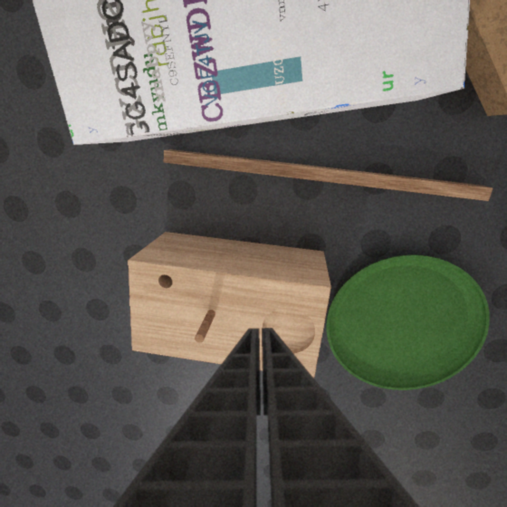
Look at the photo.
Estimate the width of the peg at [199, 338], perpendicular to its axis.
approximately 0.6 cm
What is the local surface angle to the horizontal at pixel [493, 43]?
approximately 0°
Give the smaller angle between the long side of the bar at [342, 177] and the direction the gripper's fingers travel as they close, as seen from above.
approximately 7°
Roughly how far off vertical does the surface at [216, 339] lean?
approximately 90°
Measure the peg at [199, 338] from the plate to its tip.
approximately 3.3 cm
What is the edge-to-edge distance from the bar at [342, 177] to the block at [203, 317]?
approximately 6.2 cm
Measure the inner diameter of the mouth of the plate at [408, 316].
approximately 13.3 cm
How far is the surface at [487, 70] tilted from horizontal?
approximately 90°
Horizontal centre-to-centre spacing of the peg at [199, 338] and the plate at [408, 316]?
approximately 16.5 cm
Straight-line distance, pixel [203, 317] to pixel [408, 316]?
approximately 18.8 cm
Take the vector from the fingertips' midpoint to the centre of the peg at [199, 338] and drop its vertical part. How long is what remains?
approximately 6.2 cm
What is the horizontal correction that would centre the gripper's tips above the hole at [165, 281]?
approximately 8.1 cm
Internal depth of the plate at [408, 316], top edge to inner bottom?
approximately 1.0 cm
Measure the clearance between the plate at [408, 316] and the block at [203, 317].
approximately 1.2 cm
